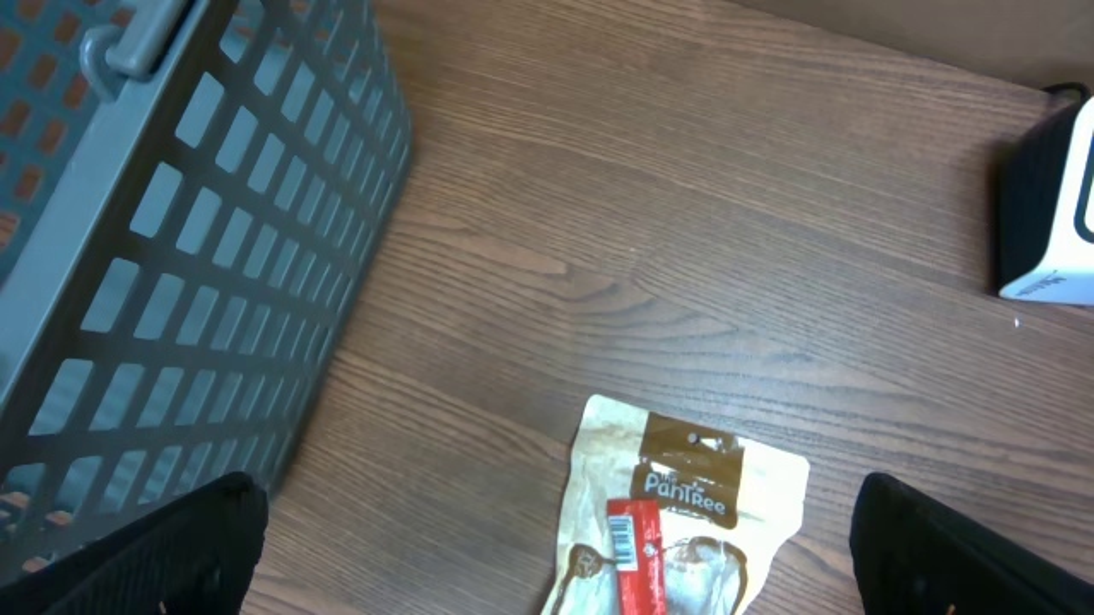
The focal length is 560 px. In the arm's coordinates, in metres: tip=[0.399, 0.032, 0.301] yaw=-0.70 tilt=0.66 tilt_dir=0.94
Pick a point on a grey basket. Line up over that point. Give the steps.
Grey basket: at (187, 257)
Going straight down, the gripper lands at: (569, 445)
Gap right in the picture: about -0.144 m
Gap up in the picture: about 0.075 m
Picture right, in the arm's axes = (cos(yaw), sin(yaw)) = (cos(-0.70), sin(-0.70)) = (0.765, -0.644)
Picture up, in the arm's axes = (-sin(yaw), cos(yaw)) = (0.644, 0.765)
Move = gap right * picture right + gap up * picture up = -0.144 * (0.765, -0.644) + 0.075 * (0.644, 0.765) = (-0.062, 0.150) m
Target = tip + move = (0.399, 0.032) + (-0.062, 0.150) = (0.337, 0.182) m
Distance to move = sqrt((-0.062)^2 + 0.150^2) = 0.162 m
Already lined up (within 0.02 m)? 0.162 >= 0.02, so no
